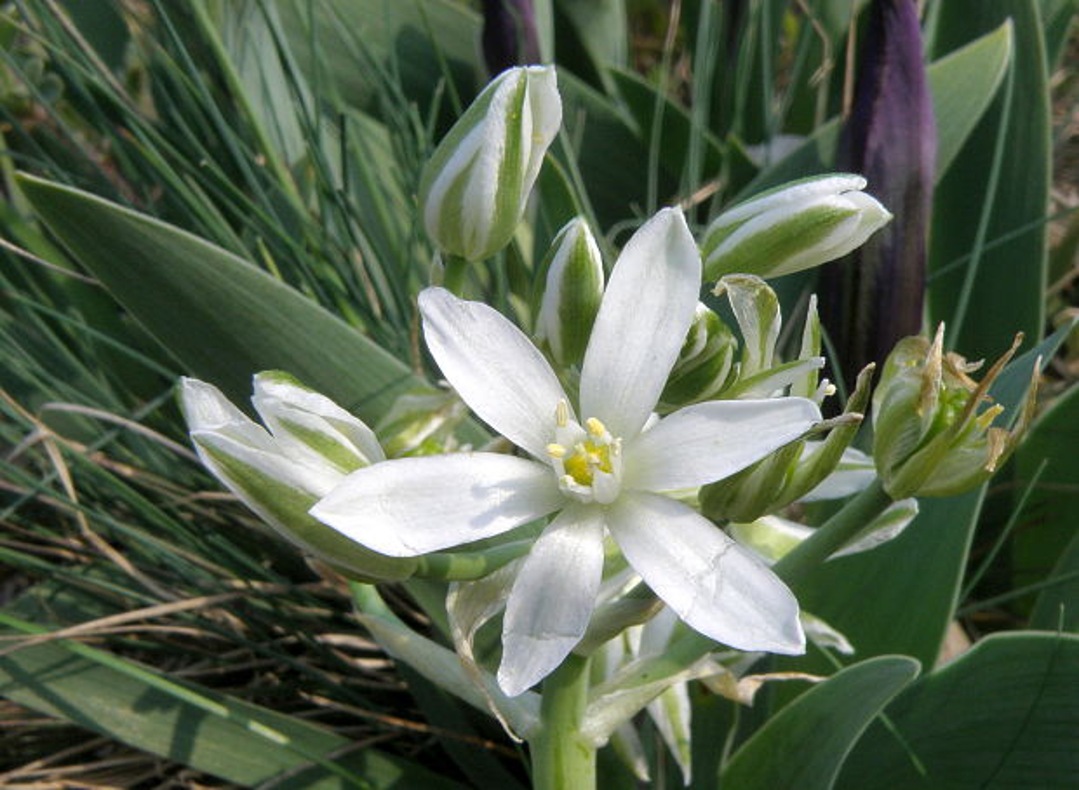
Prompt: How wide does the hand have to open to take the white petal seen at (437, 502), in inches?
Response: about 0.3 inches

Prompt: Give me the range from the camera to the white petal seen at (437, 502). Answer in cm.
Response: about 14.5 centimeters

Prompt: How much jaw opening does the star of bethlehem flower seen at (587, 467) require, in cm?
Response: about 3.9 centimeters

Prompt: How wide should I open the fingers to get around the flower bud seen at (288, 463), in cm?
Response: about 1.1 centimeters

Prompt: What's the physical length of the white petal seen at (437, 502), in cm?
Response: about 1.9 centimeters

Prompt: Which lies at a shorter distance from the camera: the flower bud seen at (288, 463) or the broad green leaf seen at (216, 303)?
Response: the flower bud

